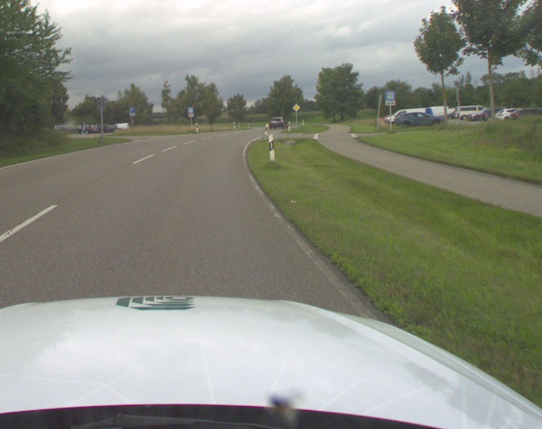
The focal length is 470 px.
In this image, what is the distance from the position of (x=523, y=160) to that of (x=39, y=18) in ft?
72.6

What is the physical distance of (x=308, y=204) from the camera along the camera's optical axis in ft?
28.0

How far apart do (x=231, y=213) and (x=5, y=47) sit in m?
18.6

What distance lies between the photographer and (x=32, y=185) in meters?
9.95

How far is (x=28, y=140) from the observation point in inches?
916

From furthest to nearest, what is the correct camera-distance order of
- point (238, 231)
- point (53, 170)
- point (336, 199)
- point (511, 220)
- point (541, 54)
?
point (541, 54)
point (53, 170)
point (336, 199)
point (511, 220)
point (238, 231)

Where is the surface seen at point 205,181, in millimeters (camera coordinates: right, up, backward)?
(-1670, 777, -11654)

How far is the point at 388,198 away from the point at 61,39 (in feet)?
64.7

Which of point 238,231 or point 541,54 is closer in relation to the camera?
point 238,231

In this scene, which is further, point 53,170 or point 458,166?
point 458,166

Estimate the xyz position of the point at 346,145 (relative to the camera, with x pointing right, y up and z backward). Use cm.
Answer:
(379, 380, -2739)

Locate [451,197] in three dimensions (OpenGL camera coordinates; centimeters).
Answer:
(317, 42, -1009)

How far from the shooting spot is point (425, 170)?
49.5ft

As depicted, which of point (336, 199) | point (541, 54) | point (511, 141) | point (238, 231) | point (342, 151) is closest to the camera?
point (238, 231)

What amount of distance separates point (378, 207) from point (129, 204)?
14.5 feet

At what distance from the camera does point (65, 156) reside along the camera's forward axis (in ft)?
57.3

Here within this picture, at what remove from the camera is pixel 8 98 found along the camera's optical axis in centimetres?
2042

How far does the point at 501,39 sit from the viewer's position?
71.0 feet

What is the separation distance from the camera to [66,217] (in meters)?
6.99

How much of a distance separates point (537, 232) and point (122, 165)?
11200 mm

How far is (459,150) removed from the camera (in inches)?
790

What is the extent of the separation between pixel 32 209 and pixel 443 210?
680 centimetres

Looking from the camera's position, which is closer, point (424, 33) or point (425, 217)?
point (425, 217)
